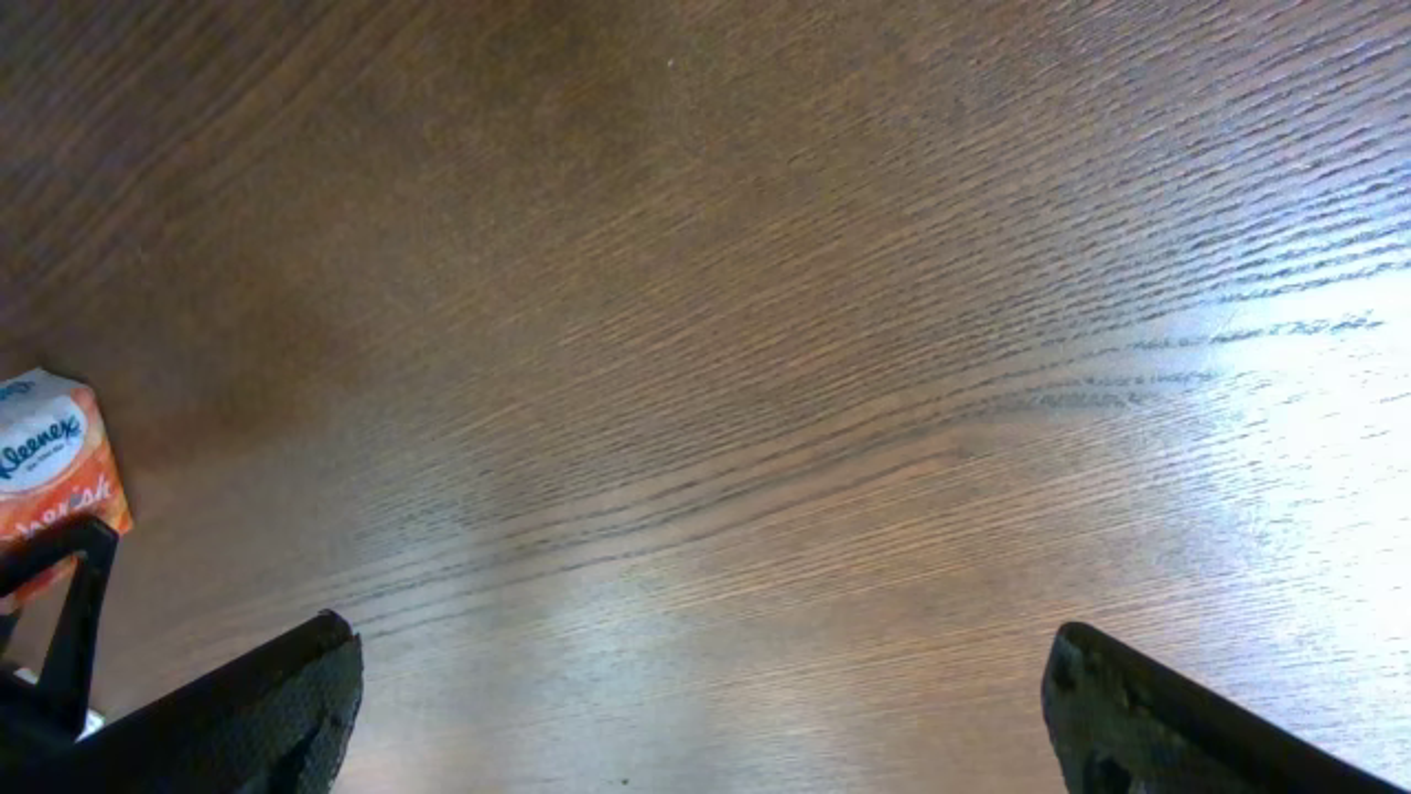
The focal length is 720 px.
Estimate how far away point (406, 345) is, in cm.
22.6
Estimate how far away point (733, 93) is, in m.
0.168
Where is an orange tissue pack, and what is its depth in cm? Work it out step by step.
Pixel: (60, 484)
Opposite edges: (39, 368), (63, 519)
Span in the image = √((63 - 39)² + (519 - 368)²) = 153 px
True span ≈ 5.7 cm
Distance = focal length · true span / span in the image = 720 · 5.7 / 153 = 26.8 cm
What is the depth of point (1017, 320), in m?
0.182
